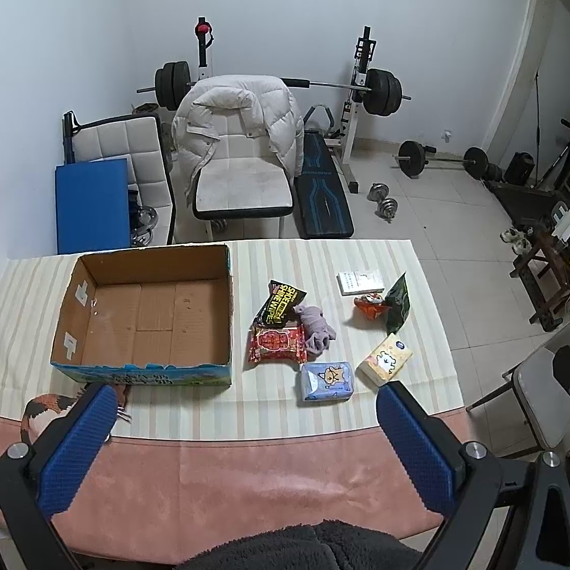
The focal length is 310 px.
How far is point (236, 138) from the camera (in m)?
1.405
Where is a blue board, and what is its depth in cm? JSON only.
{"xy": [91, 191], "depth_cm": 104.6}
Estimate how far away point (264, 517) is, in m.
0.442
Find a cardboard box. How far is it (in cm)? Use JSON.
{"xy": [142, 315], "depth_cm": 65.8}
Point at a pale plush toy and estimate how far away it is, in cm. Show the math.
Position in the image: (319, 332)
Edges: (310, 305), (323, 350)
Apparent span = √((323 - 310)² + (350 - 305)²) = 47 px
Real span ≈ 9.6 cm
Distance = focal length × real span / apparent span = 310 × 9.6 / 47 = 63.3 cm
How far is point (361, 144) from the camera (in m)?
2.291
